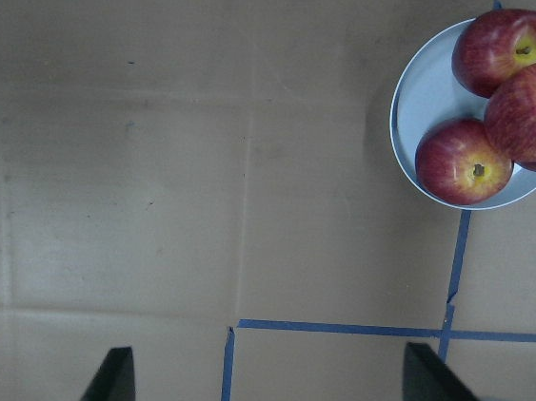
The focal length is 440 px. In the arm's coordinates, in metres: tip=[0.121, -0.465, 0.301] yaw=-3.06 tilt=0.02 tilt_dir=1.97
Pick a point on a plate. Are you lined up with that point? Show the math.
Plate: at (428, 97)
Going straight down, the gripper lands at: (245, 217)
Gap right in the picture ≈ 0.182 m
Gap up in the picture ≈ 0.118 m
Picture right, in the arm's axes = (cos(yaw), sin(yaw)) = (cos(-3.06), sin(-3.06)) = (-0.997, -0.082)
Picture up, in the arm's axes = (-sin(yaw), cos(yaw)) = (0.082, -0.997)
Move = gap right × picture right + gap up × picture up = 0.182 × (-0.997, -0.082) + 0.118 × (0.082, -0.997) = (-0.172, -0.133) m
Target = tip + move = (0.121, -0.465) + (-0.172, -0.133) = (-0.051, -0.598) m
Length of the move = √((-0.172)² + (-0.133)²) = 0.217 m
Lined up (within 0.02 m)? 0.217 ≥ 0.02, so no
